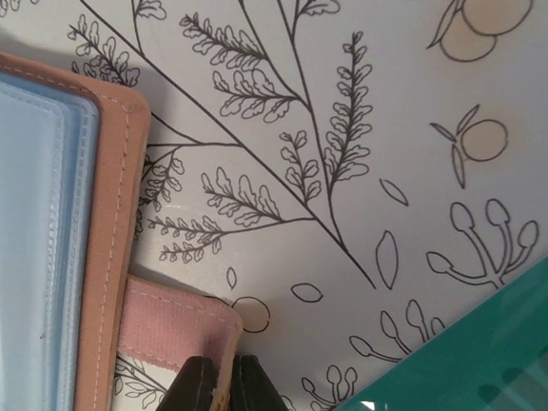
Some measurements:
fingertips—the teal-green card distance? My estimate: 56 mm.
